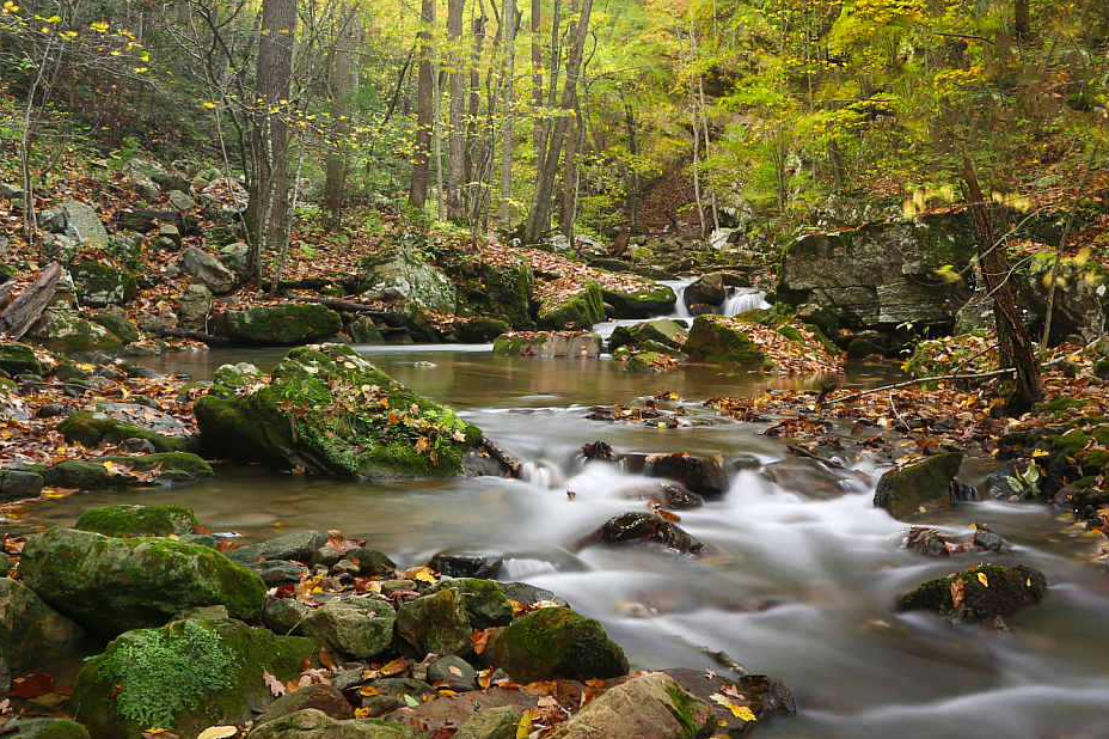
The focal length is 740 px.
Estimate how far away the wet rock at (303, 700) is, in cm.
288.9
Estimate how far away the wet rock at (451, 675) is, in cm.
325.3
